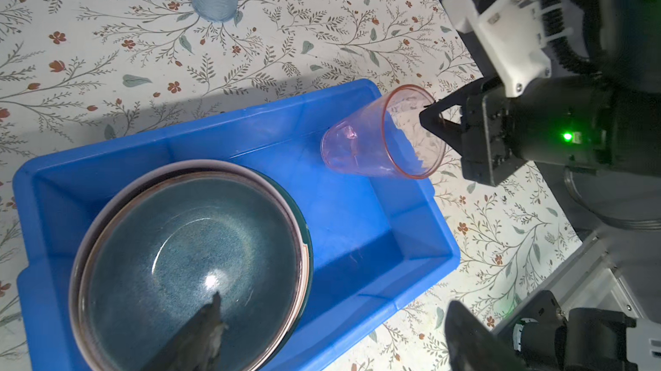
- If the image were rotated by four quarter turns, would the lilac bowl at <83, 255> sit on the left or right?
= left
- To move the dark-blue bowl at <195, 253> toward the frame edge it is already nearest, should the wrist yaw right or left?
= right
